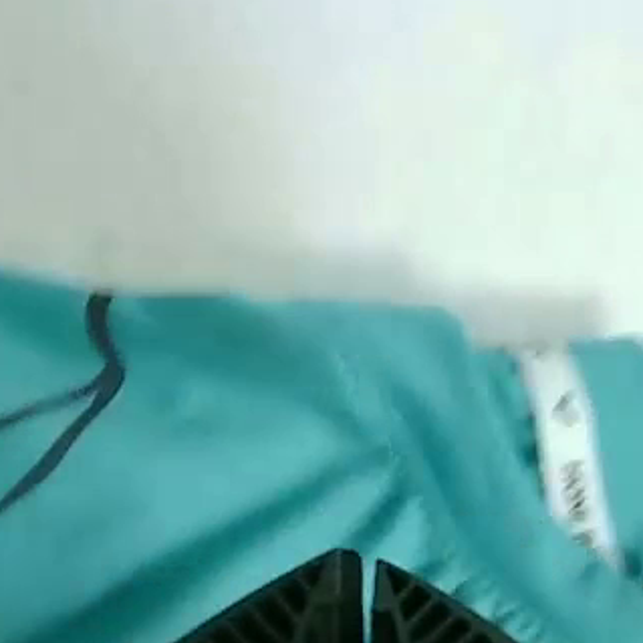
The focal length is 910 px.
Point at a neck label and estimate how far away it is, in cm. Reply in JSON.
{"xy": [571, 462], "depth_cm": 17.8}
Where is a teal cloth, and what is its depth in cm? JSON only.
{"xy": [47, 510], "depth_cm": 18.2}
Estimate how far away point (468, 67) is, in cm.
17.5
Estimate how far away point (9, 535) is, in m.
0.182
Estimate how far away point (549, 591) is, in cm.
18.0
